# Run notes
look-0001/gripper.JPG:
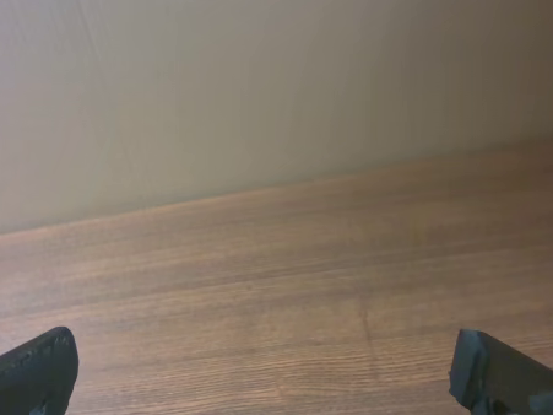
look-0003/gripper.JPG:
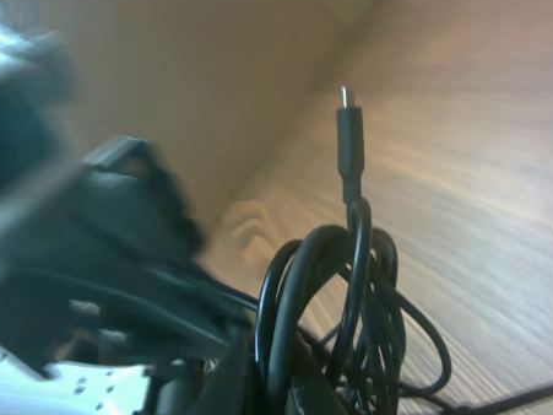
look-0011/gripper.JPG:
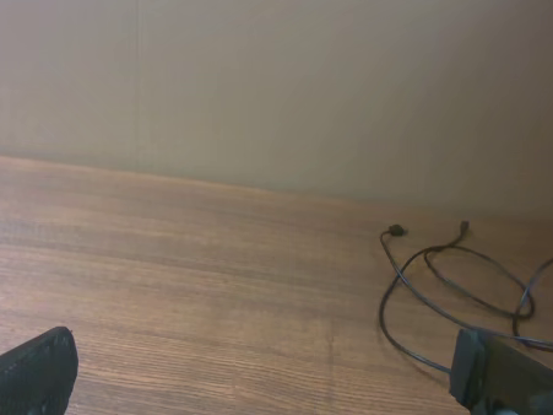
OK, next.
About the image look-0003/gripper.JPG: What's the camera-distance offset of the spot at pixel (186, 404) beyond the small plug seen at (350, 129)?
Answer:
Something like 10.8 inches.
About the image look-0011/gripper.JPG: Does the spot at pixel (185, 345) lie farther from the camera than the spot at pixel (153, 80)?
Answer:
No
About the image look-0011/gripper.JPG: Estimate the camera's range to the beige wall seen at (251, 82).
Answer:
The beige wall seen at (251, 82) sits about 23.2 inches away.
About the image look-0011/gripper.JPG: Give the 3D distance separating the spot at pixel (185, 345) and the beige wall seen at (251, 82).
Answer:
Best guess: 15.6 inches.
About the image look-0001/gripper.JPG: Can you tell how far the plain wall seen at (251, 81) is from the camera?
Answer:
22.9 inches.
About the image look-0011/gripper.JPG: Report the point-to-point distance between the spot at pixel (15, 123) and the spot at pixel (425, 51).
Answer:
25.2 inches
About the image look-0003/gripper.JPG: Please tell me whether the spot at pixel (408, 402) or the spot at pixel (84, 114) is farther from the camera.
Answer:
It's the spot at pixel (84, 114).
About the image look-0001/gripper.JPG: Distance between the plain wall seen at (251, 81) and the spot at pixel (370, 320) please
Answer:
My estimate is 15.2 inches.
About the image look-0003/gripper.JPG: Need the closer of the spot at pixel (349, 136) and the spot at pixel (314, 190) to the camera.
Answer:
The spot at pixel (349, 136) is closer to the camera.
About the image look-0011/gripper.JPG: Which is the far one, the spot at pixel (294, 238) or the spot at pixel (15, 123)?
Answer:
That's the spot at pixel (15, 123).
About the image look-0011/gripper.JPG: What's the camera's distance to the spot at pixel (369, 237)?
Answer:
Maybe 21.4 inches.
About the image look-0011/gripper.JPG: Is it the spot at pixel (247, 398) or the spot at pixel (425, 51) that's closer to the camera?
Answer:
The spot at pixel (247, 398), by the look of it.
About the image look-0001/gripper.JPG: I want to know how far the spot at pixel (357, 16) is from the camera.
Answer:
Approximately 21.5 inches.
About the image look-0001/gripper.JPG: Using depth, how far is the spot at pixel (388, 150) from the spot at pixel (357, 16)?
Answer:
About 8.1 inches, straight-line.
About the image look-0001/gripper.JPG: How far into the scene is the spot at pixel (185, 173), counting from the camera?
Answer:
Close to 25.2 inches.
